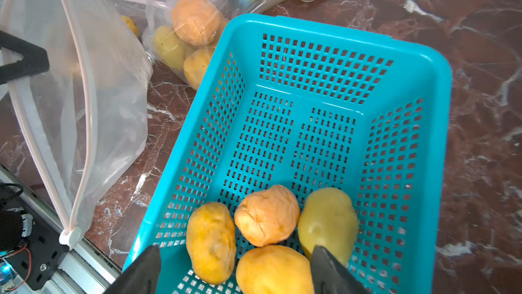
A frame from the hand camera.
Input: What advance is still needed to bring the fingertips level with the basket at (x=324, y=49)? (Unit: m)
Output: 0.223 m
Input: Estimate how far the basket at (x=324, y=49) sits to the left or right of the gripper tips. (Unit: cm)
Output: Right 11.8 cm
